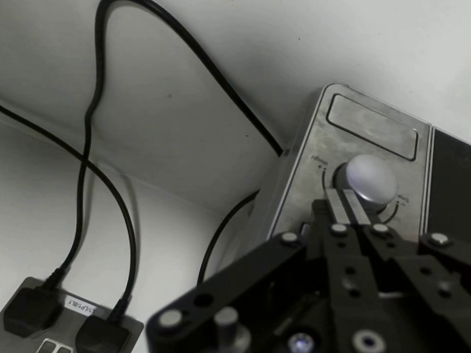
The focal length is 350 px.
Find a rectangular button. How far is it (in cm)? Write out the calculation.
Pixel: (372, 125)
Edges: (330, 106), (415, 146)
Size in pixels = √((415 - 330)² + (146 - 106)²) = 94 px
Physical size ≈ 6.0 cm
Depth = focal length · physical size / size in pixels = 350 · 6.0 / 94 = 22.3 cm
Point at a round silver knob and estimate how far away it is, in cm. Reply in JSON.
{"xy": [370, 179], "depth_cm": 18.0}
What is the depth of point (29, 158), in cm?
45.3
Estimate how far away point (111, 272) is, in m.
0.419
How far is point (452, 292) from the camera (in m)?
0.087
